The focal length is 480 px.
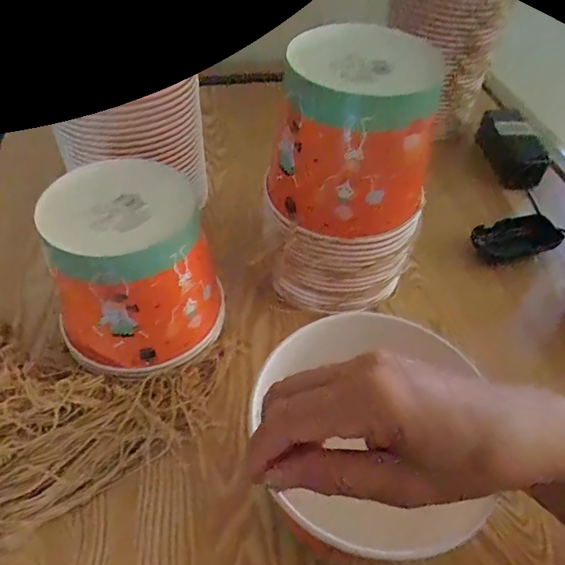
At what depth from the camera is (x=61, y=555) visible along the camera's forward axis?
365mm

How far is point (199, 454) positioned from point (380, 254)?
0.817 feet

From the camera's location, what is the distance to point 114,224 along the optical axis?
1.310 feet

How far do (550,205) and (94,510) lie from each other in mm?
670

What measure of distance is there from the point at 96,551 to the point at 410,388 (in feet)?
0.974

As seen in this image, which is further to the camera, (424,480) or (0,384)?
(0,384)

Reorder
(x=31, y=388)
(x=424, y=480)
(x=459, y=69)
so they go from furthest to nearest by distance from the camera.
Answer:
(x=459, y=69), (x=31, y=388), (x=424, y=480)

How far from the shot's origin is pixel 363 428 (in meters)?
0.217

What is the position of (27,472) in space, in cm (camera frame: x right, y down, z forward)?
(-20.3, 15.1, 38.5)

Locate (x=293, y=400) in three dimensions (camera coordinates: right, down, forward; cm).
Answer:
(0.5, 5.6, 22.8)

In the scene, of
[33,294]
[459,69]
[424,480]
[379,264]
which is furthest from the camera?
[459,69]

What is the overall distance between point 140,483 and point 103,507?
3.2 cm

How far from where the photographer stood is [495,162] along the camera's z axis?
69.3 centimetres

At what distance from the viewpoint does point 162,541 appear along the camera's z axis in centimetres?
37.9

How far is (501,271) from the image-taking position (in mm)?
609

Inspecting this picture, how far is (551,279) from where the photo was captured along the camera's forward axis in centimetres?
57.4

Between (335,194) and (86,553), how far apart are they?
1.141 ft

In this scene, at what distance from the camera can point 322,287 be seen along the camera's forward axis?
0.506 m

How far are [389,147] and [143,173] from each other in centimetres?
21.2

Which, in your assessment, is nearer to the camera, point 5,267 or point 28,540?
point 28,540

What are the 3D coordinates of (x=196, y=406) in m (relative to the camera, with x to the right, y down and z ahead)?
(-0.078, 0.113, 0.438)

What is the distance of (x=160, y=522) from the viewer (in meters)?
0.386

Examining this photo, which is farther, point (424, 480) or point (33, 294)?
point (33, 294)
